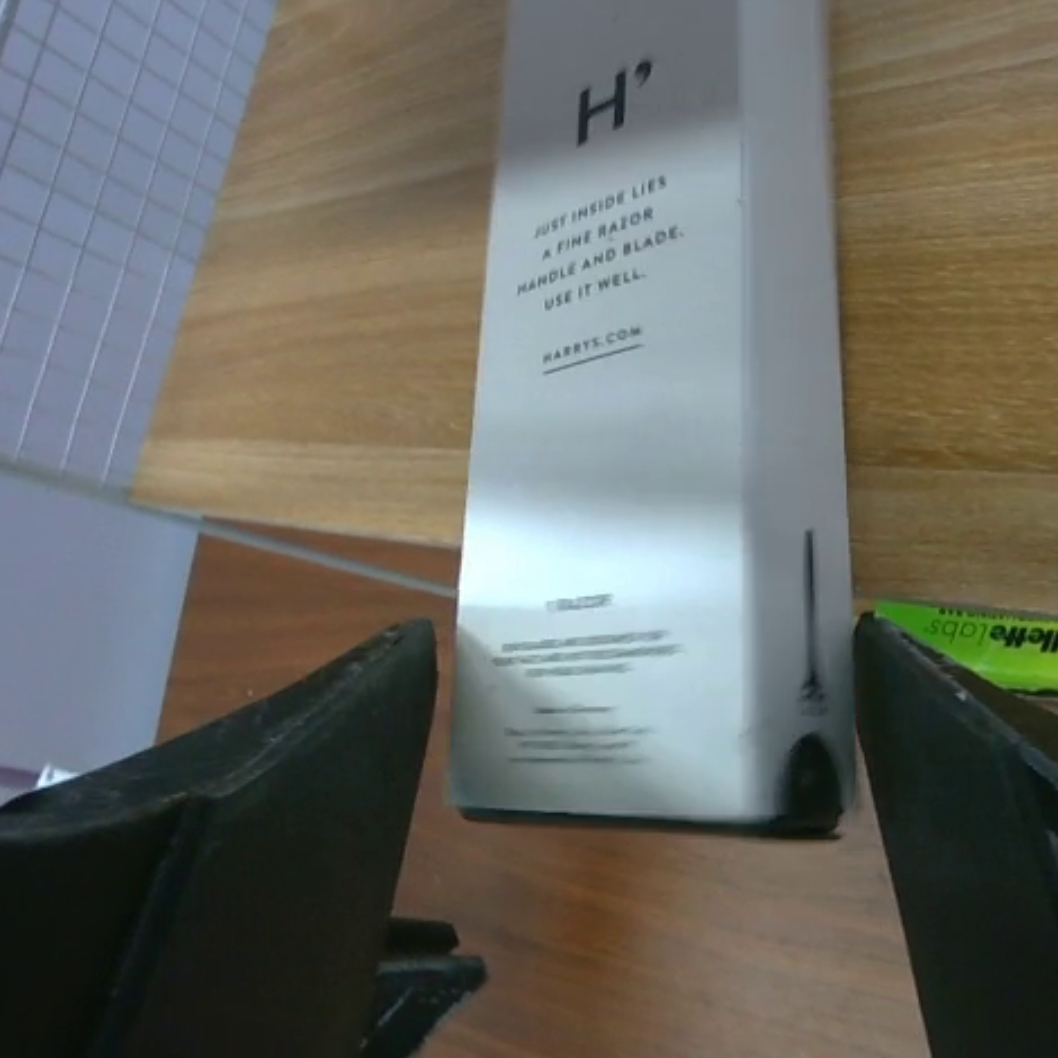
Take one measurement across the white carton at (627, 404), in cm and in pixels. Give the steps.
True span ≈ 6.4 cm
Edge pixels: (476, 404), (840, 404)
Span in the image = 840 - 476 = 364 px
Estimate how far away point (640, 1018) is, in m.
0.41
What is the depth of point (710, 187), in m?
0.14
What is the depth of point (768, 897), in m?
0.40
